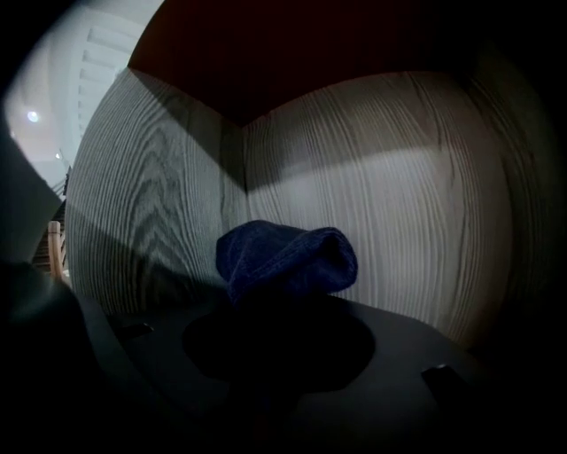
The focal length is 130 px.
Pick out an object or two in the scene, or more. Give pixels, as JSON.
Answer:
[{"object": "bunched blue cloth", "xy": [286, 256]}]

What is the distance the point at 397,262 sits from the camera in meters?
0.07

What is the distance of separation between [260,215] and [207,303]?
0.09 m

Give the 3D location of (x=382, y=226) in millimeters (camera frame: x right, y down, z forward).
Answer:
(67, 2, 80)

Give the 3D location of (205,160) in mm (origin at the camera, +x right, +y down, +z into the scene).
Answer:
(-63, -51, 94)

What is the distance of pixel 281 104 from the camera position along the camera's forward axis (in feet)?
0.36

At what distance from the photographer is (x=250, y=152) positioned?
13.0 cm

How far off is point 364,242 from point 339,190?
42mm

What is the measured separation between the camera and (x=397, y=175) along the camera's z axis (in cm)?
7.3

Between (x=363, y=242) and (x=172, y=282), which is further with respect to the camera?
(x=363, y=242)

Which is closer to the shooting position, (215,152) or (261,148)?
(215,152)

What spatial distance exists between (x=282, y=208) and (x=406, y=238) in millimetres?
98

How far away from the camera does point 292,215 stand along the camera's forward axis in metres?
0.11

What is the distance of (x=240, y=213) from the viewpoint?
12.3 cm

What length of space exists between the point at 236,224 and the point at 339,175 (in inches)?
3.75

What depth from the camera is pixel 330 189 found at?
0.315ft

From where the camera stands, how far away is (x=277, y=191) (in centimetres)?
11.7
